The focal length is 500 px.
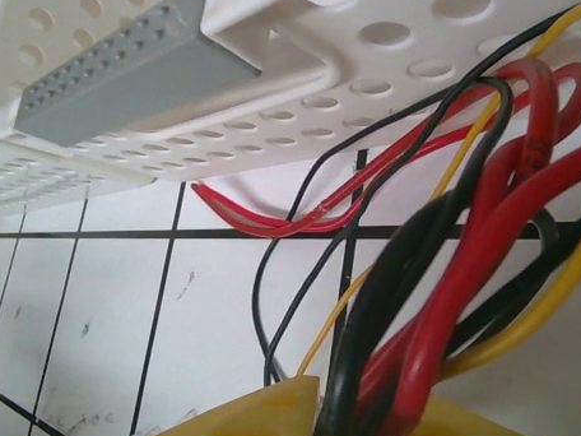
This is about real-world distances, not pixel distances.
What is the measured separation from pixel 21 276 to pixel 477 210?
35.0 cm

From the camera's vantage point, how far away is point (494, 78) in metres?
0.089

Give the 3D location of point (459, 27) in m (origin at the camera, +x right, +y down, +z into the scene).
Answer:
(0.029, -0.032, 0.083)

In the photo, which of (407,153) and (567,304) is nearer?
(567,304)

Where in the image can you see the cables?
[491, 236]

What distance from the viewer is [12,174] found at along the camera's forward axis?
9.41 inches

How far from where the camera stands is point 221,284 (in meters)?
0.191

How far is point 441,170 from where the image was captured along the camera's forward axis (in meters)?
0.135

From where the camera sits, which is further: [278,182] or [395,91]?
[278,182]

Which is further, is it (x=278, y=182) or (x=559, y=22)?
(x=278, y=182)

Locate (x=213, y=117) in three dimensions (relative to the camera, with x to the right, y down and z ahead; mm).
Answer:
(-19, -25, 129)

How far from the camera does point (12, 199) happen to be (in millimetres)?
312

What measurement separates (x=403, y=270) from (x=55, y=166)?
0.198 meters

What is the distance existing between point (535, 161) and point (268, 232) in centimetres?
12.0

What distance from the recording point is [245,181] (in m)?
0.195

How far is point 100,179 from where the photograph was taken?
240 mm

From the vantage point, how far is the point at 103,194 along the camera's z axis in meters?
0.279

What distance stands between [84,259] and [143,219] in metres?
0.058
